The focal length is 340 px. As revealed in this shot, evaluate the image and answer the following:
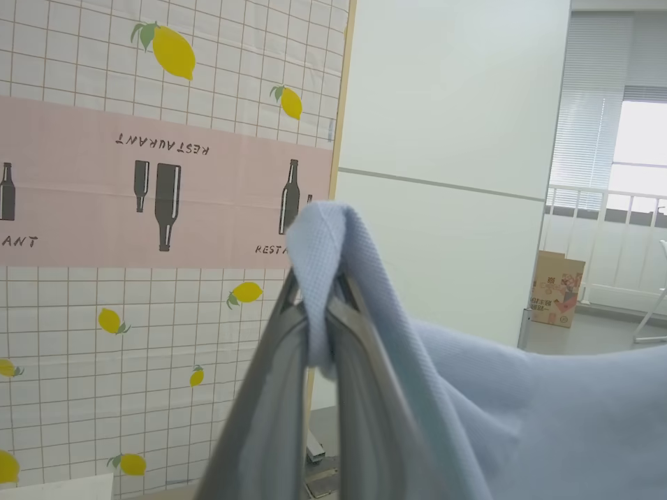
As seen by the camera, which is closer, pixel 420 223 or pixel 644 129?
pixel 420 223

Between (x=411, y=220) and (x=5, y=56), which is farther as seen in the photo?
(x=411, y=220)

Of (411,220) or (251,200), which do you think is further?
(411,220)

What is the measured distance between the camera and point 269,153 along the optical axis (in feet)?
2.439

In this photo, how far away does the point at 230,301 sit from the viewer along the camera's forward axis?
76.3cm

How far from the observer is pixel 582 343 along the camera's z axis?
2.287 m

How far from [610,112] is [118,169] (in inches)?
160.75

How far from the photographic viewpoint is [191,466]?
2.587 ft

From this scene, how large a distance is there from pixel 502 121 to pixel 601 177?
2.690 meters

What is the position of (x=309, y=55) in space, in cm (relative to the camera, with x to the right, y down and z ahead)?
(-5.3, -43.9, 74.4)

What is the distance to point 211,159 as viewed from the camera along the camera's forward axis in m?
0.682

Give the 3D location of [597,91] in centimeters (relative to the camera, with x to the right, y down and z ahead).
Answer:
(245.3, -147.4, 321.2)

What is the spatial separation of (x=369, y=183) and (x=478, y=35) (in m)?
0.681

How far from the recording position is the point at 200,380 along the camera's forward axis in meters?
0.764

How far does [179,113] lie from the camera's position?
24.96 inches

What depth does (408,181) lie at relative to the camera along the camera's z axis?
1.160 m

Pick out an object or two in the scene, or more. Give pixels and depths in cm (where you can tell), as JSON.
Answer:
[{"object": "garment", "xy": [488, 410]}, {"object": "lemon-patterned screen", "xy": [70, 173], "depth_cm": 56.4}]

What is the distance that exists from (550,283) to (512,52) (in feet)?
5.760
